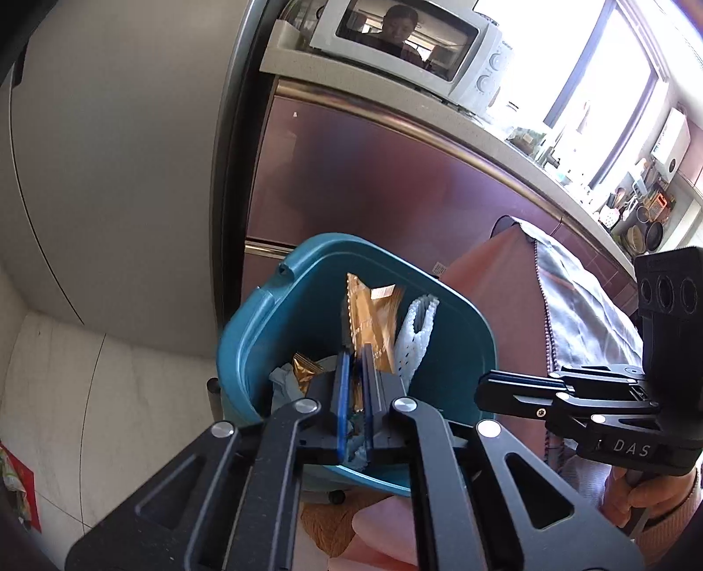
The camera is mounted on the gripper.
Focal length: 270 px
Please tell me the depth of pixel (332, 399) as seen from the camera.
around 8.4 cm
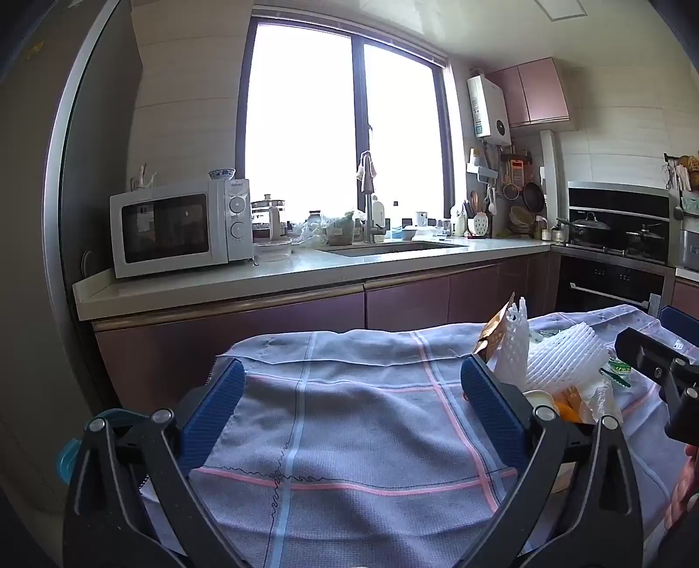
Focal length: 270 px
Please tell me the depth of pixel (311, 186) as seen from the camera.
around 128.9 cm
